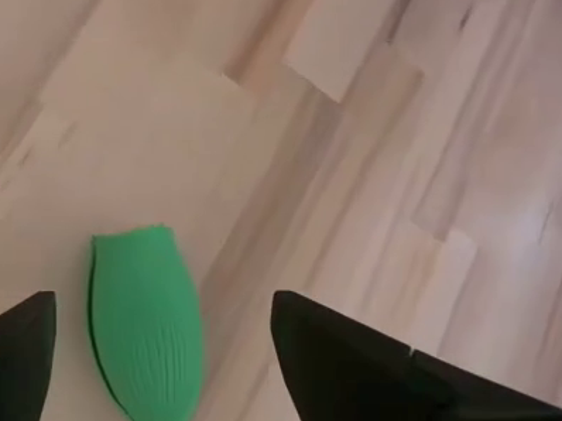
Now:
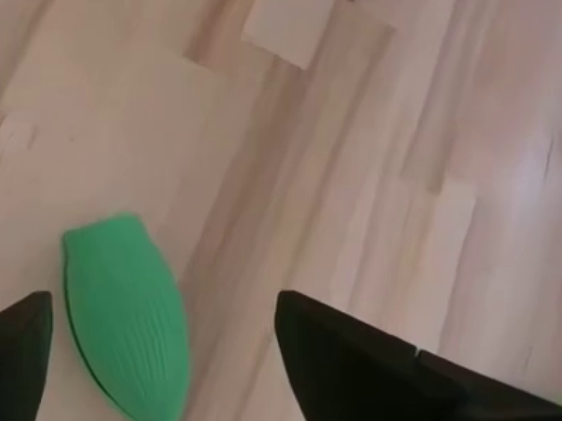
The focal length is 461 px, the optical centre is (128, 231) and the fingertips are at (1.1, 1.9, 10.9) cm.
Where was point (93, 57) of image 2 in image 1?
[136, 62]
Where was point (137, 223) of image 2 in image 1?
[168, 237]
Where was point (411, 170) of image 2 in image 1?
[422, 213]
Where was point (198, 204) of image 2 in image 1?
[221, 221]
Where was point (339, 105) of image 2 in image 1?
[365, 142]
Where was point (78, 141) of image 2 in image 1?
[111, 145]
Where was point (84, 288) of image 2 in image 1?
[108, 293]
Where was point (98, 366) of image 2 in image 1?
[111, 370]
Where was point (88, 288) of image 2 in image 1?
[112, 293]
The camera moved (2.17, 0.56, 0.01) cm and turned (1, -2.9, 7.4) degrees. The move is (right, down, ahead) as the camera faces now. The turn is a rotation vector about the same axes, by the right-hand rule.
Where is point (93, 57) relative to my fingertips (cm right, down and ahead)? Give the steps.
Match in image 1: (136, 62)
Lens distortion: small
Without the rotation = (136, 62) rotated by (-1, 2.9, -7.4) degrees = (138, 70)
Parallax in x = 138 - 93 = 45 px
Pixels from centre = 138 - 128 = 10 px
Depth = (focal length * move right - pixels from centre * move ahead) / parallax = (461 * 2.17 - 10 * 0.01) / 45 = (1000.37 - 0.1) / 45 = 1000.27 / 45 = 22.2 cm
Right of the camera = (x - centre x) * depth / focal length = (93 - 128) * 22.2 / 461 = -1.7 cm
Down from the camera = (y - centre y) * depth / focal length = (57 - 231) * 22.2 / 461 = -8.4 cm
From the fingertips = (right, down, depth) - fingertips = (-1.7, -8.4, 22.2) - (1.1, 1.9, 10.9) = (-2.8, -10.3, 11.3) cm
Is that point where the fingertips would close? no
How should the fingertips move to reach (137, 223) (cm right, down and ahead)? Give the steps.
Match in image 1: (168, 237)
Lens distortion: small
Without the rotation = (168, 237) rotated by (-1, 2.9, -7.4) degrees = (193, 238)
Parallax in x = 193 - 137 = 56 px
Pixels from centre = 193 - 128 = 65 px
Depth = (focal length * move right - pixels from centre * move ahead) / parallax = (461 * 2.17 - 65 * 0.01) / 56 = (1000.37 - 0.65) / 56 = 999.72 / 56 = 17.9 cm
Right of the camera = (x - centre x) * depth / focal length = (137 - 128) * 17.9 / 461 = 0.3 cm
Down from the camera = (y - centre y) * depth / focal length = (223 - 231) * 17.9 / 461 = -0.3 cm
From the fingertips = (right, down, depth) - fingertips = (0.3, -0.3, 17.9) - (1.1, 1.9, 10.9) = (-0.8, -2.2, 7.0) cm
Is that point where the fingertips would close? no
